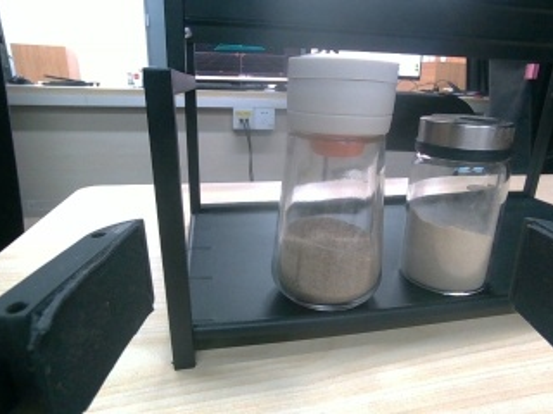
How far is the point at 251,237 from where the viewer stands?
15.44 inches

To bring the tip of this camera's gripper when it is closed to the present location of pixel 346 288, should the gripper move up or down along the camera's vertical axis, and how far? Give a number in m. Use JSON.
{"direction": "down", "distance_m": 0.048}

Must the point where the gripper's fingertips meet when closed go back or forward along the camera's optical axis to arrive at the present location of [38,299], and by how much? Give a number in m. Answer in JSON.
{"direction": "back", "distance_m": 0.054}

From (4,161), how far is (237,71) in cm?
119.4

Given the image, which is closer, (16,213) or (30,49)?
(16,213)

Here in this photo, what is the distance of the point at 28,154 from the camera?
5.296ft

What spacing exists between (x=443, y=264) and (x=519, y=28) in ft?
0.92

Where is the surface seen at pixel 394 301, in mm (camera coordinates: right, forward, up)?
(87, 270, -69)

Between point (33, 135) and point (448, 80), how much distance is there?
2.23 meters

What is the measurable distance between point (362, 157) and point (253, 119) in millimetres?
1561

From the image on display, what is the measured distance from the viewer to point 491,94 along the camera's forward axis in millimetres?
1609

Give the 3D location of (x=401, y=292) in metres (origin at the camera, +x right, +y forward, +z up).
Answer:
(0.096, 0.282, -0.065)

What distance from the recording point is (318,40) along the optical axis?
34.8 cm

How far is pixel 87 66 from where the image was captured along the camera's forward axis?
2966 mm

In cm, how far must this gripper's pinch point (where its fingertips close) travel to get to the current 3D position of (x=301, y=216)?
13.2

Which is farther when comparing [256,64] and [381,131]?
[256,64]

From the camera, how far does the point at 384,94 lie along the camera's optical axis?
21.8 centimetres

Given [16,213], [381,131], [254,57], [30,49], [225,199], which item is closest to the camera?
[381,131]

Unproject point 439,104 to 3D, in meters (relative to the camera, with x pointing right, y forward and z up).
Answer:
(0.491, 1.104, 0.309)

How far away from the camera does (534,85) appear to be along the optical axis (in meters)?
1.46

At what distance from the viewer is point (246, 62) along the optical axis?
202.6 centimetres

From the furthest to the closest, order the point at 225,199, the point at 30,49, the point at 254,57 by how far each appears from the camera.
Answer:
the point at 30,49
the point at 254,57
the point at 225,199

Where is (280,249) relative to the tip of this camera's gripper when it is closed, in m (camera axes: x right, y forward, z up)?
(-0.012, 0.152, -0.022)

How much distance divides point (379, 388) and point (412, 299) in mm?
82

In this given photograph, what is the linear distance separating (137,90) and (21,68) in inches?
76.36

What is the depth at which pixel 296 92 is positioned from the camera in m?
0.22

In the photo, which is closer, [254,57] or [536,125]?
[536,125]
